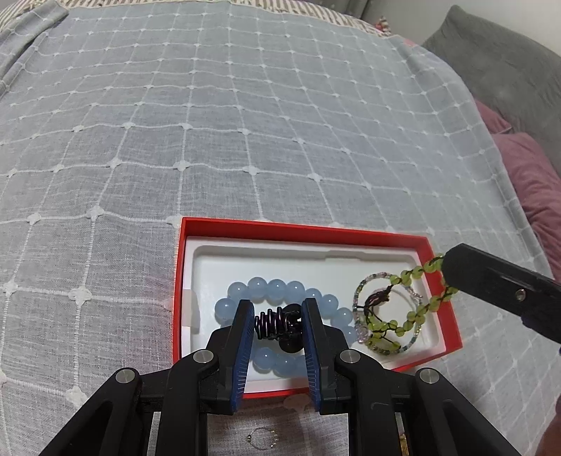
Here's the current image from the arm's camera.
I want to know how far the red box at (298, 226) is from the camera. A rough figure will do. Maybe 15 centimetres.
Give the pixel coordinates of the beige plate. I can't spot any beige plate.
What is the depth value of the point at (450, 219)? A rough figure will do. 32 centimetres or so.
